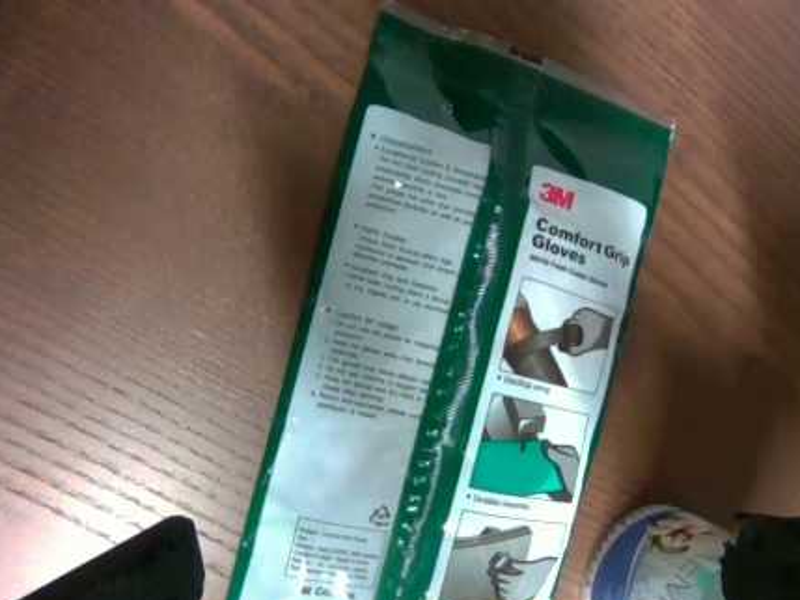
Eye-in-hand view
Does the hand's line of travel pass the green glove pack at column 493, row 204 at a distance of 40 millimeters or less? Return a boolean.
true
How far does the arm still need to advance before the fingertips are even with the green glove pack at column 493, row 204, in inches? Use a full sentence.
The axial distance from the jaws to the green glove pack at column 493, row 204 is 6.6 inches.
